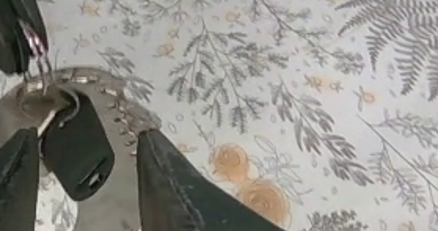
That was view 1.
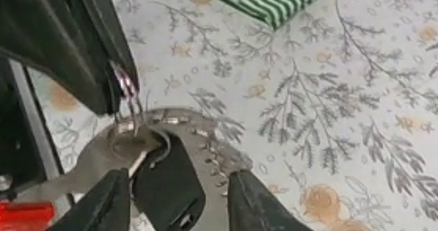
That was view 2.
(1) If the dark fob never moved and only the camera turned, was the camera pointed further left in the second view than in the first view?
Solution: yes
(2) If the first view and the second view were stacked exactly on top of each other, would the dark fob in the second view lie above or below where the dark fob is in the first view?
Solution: below
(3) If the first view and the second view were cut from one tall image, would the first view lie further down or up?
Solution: down
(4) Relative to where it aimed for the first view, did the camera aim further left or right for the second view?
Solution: left
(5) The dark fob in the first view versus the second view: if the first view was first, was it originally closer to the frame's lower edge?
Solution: no
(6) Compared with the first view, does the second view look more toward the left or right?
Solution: left
